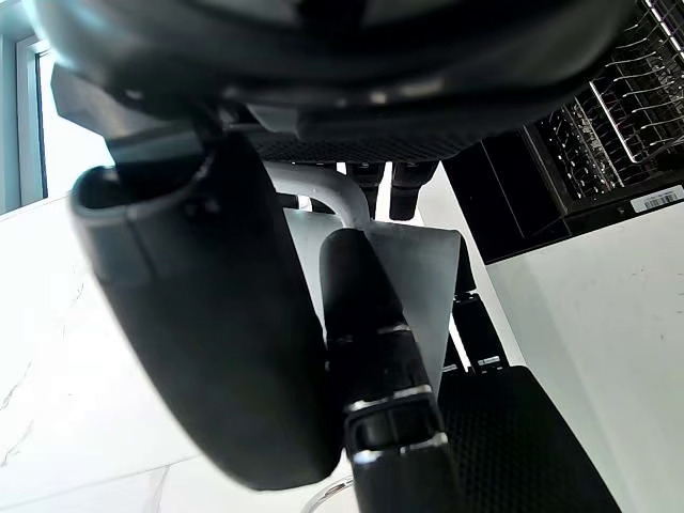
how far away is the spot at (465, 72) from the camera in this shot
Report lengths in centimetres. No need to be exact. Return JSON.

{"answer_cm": 4}

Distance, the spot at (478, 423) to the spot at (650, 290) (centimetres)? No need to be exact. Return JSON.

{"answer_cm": 34}

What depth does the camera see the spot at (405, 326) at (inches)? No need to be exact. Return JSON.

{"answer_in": 3}

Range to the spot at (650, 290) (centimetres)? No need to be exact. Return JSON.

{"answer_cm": 31}

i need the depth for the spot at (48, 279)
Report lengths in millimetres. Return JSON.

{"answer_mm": 607}

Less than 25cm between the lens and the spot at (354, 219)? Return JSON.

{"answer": true}

